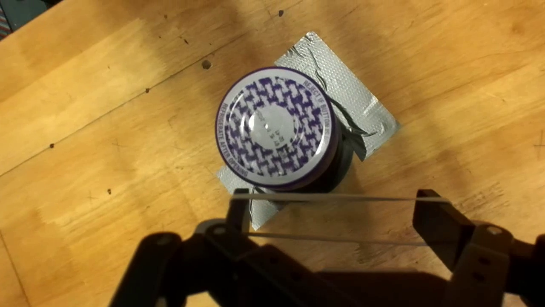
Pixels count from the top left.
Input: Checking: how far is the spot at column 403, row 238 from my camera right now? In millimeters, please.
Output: 277 millimeters
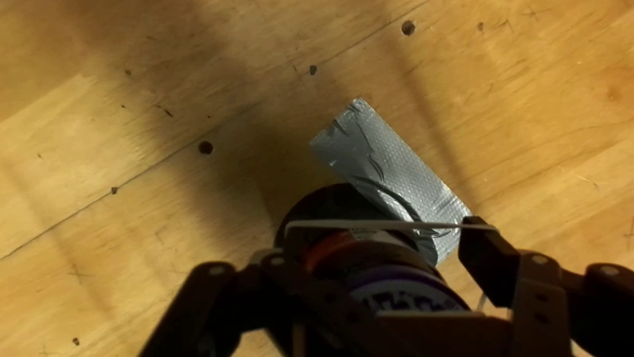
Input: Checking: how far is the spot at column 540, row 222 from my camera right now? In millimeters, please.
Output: 261 millimeters
